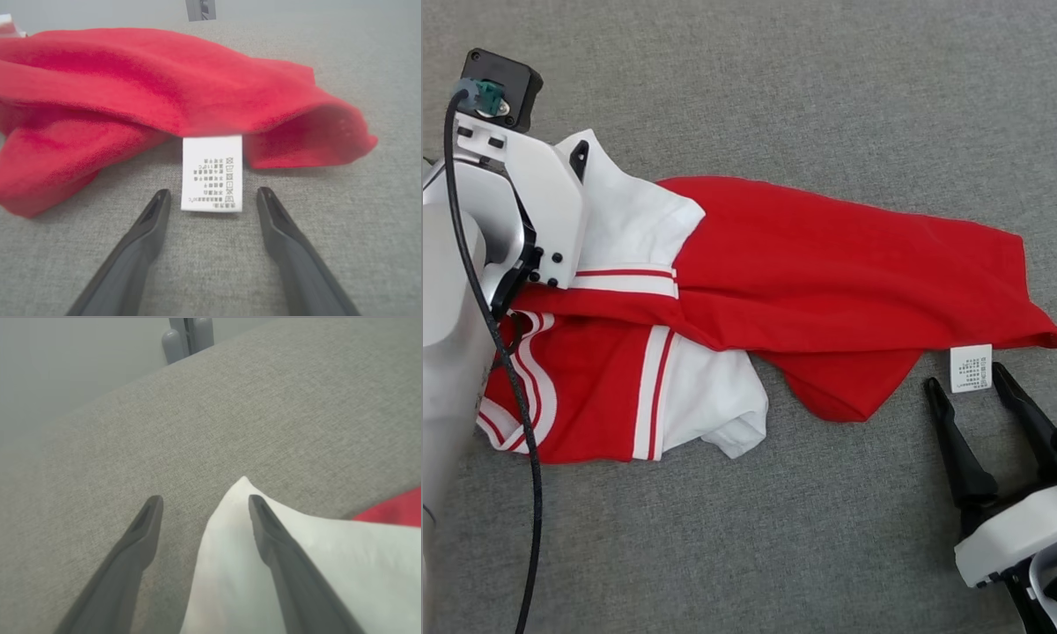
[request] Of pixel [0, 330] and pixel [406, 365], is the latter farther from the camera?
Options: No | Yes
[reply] No
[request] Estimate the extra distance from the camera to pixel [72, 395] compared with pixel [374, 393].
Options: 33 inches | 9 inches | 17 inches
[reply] 9 inches
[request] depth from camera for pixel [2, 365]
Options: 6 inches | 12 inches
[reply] 12 inches
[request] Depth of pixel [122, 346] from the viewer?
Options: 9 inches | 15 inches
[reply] 15 inches
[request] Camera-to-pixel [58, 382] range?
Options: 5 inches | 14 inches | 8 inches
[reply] 14 inches
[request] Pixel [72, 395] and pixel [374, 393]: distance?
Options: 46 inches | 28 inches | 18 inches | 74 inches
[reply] 18 inches
